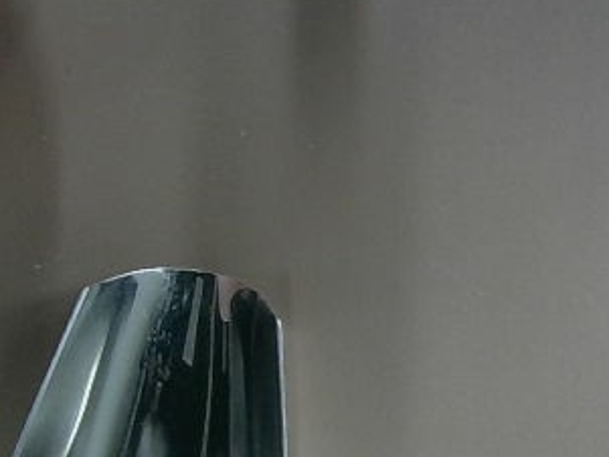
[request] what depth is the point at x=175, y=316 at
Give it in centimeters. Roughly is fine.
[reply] ~34 cm
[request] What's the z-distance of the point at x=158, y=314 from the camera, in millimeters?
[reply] ~338 mm
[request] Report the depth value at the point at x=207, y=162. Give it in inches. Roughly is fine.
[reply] ~14 in
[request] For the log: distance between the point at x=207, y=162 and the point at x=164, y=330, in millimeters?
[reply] ~65 mm
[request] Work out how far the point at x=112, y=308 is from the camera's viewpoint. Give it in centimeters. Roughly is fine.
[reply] ~34 cm
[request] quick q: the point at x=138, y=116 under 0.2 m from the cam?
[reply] no
